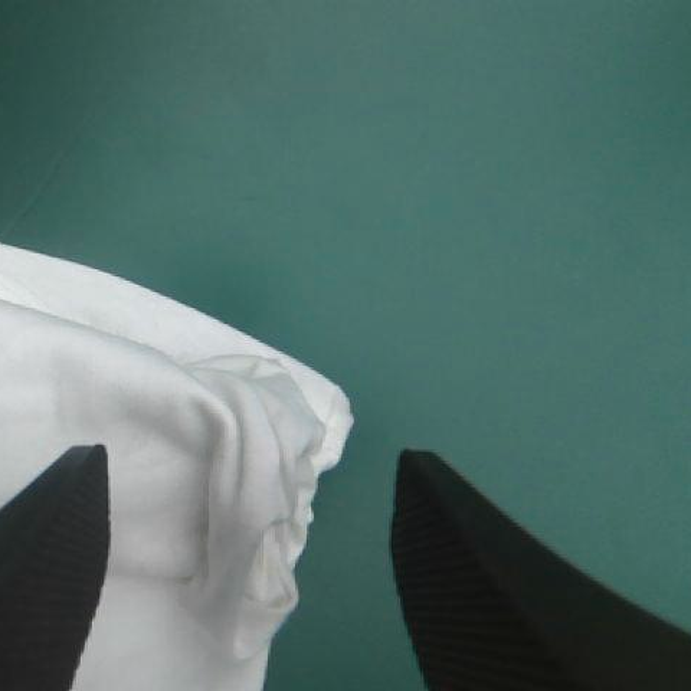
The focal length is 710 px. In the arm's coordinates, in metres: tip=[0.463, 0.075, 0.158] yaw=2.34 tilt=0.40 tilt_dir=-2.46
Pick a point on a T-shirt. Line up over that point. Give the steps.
T-shirt: at (2, 375)
Where the gripper would land: (237, 437)
Gap right in the picture ~ -0.055 m
Gap up in the picture ~ 0.019 m
Picture right, in the arm's axes = (cos(yaw), sin(yaw)) = (cos(2.34), sin(2.34)) = (-0.696, 0.718)
Picture up, in the arm's axes = (-sin(yaw), cos(yaw)) = (-0.718, -0.696)
Move = gap right * picture right + gap up * picture up = -0.055 * (-0.696, 0.718) + 0.019 * (-0.718, -0.696) = (0.025, -0.053) m
Target = tip + move = (0.463, 0.075) + (0.025, -0.053) = (0.488, 0.022) m
Length of the move = sqrt(0.025**2 + (-0.053)**2) = 0.059 m
Lined up to begin with (within 0.02 m)? 0.059 >= 0.02, so no
